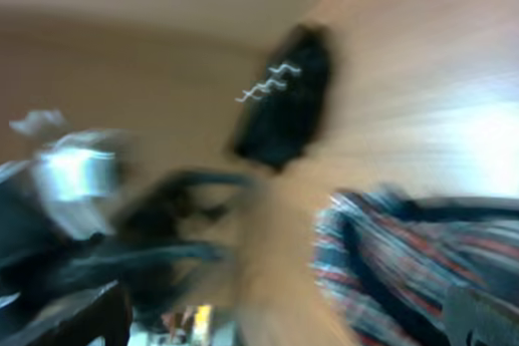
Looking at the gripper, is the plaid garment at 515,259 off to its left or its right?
right

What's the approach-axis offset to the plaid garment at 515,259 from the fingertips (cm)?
7.3cm

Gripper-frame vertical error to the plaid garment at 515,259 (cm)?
down by 4.2cm

